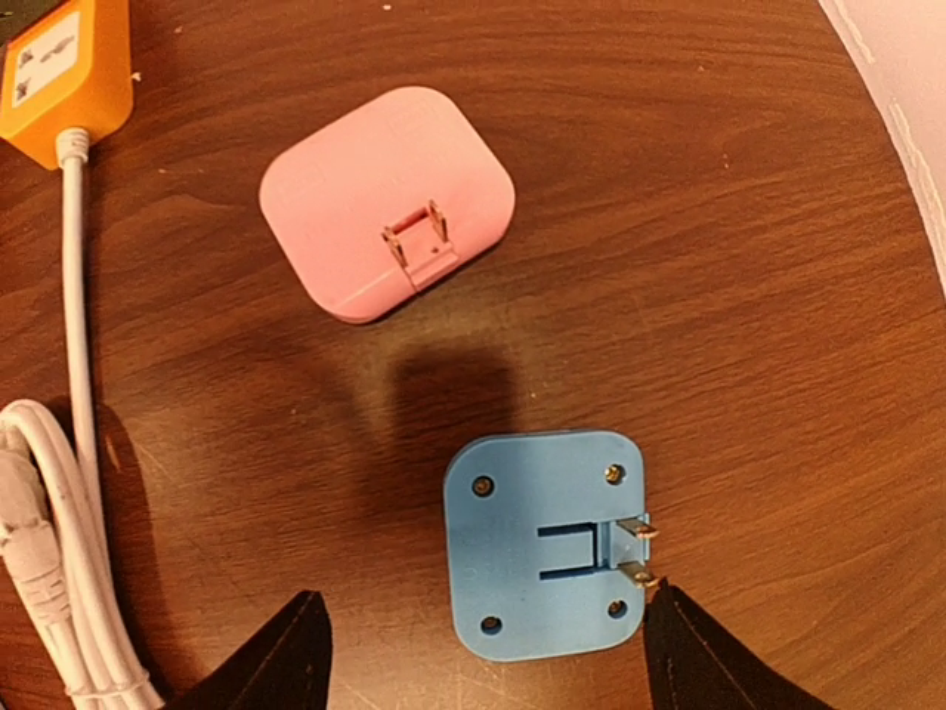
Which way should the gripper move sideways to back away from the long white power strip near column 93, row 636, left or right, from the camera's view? right
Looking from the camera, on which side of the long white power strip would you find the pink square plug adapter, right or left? right
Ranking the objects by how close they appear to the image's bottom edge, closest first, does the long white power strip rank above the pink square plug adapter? yes
